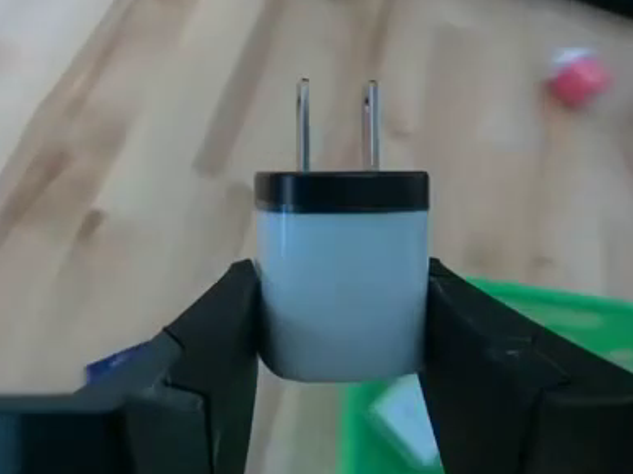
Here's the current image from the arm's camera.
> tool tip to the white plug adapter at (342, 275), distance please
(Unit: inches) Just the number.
1.1
